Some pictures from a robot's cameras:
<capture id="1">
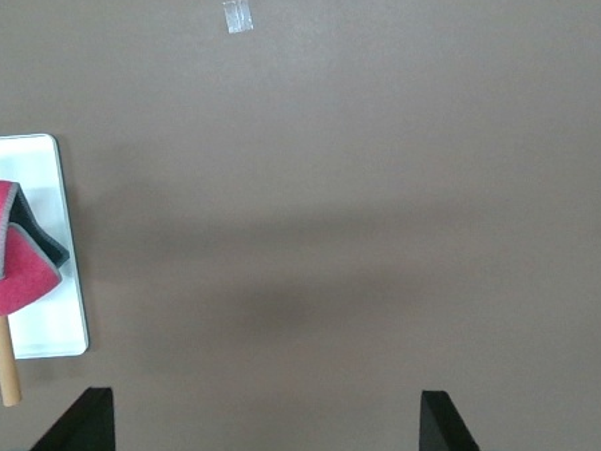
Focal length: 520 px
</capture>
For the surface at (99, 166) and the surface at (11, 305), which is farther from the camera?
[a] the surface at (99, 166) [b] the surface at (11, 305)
[a]
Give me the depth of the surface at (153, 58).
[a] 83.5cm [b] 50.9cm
[b]
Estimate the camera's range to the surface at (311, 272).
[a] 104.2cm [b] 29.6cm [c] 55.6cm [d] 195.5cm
[c]
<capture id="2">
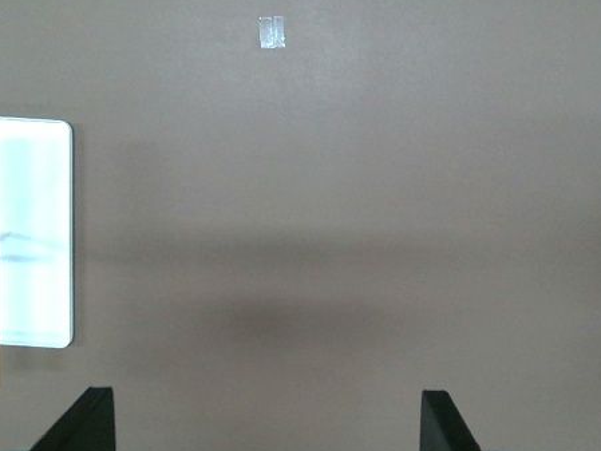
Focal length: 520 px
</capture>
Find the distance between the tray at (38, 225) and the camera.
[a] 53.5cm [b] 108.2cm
[a]
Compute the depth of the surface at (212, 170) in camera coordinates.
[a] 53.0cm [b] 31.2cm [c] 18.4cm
[a]
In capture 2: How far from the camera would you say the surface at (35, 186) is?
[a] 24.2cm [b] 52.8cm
[b]
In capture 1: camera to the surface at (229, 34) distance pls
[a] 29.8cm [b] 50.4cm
[b]
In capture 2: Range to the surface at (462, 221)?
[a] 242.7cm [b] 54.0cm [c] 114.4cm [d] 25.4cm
[b]
